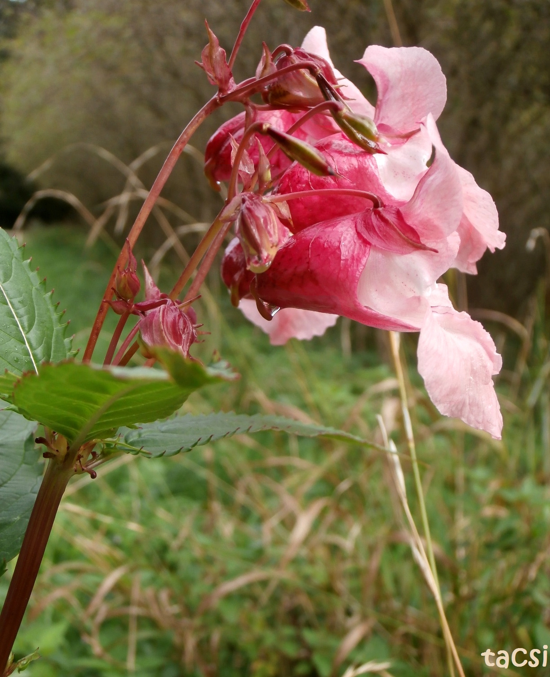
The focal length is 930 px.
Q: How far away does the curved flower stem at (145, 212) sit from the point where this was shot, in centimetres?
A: roughly 11.8 centimetres
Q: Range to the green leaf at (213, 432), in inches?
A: roughly 5.0 inches
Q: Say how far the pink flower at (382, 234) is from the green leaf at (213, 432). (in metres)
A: roughly 0.035 metres
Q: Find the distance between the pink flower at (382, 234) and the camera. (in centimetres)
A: roughly 12.0 centimetres
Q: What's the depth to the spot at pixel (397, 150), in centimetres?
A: roughly 12.8 centimetres
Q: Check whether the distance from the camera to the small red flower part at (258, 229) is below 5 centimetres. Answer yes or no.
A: no
